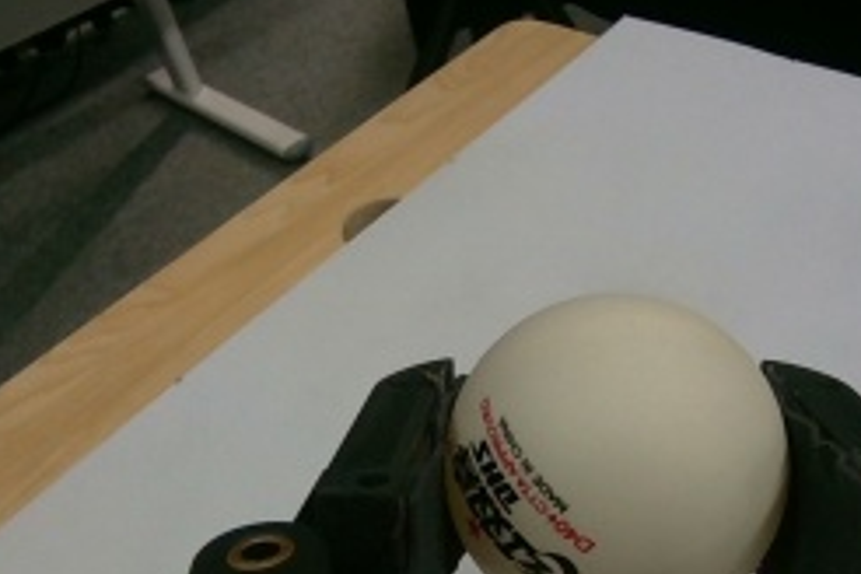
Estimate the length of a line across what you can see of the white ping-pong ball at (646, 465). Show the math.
Real size ≈ 4.0 cm
Edge pixels: (449, 465), (785, 465)
Size in the image = 785 - 449 = 336 px
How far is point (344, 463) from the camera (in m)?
0.08
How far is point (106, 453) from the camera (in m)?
0.33
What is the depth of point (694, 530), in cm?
8.1
